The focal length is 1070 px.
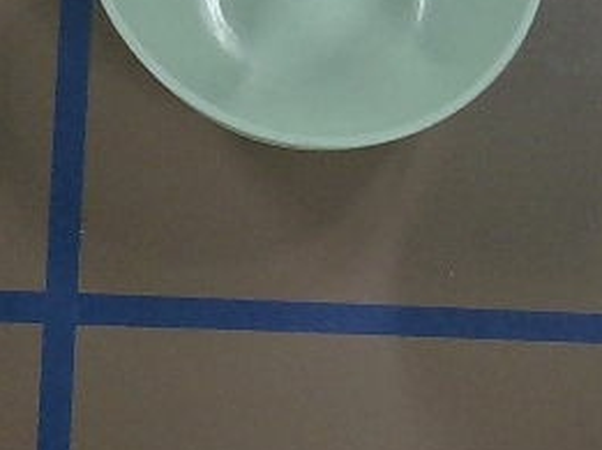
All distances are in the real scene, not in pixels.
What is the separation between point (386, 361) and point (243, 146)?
8.4cm

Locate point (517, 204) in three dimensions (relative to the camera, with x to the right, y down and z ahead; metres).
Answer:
(0.073, -0.007, 0.359)

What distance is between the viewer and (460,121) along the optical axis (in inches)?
14.19

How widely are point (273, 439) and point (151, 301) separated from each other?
5.9 cm

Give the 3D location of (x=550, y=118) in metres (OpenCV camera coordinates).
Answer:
(0.085, -0.036, 0.364)

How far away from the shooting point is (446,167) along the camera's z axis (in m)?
0.358

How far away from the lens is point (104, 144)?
347 millimetres

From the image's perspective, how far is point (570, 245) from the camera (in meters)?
0.359

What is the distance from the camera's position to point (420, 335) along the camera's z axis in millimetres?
349

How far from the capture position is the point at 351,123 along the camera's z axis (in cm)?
31.7

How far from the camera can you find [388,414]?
34.4 centimetres

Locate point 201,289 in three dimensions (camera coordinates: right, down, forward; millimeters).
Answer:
(-32, 21, 343)

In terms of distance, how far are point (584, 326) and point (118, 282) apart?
15.4cm

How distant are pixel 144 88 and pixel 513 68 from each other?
0.124 metres

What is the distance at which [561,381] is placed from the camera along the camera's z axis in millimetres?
352

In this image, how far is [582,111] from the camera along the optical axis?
14.41 inches

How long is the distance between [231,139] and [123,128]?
1.37 inches

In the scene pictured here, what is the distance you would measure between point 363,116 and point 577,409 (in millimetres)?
123
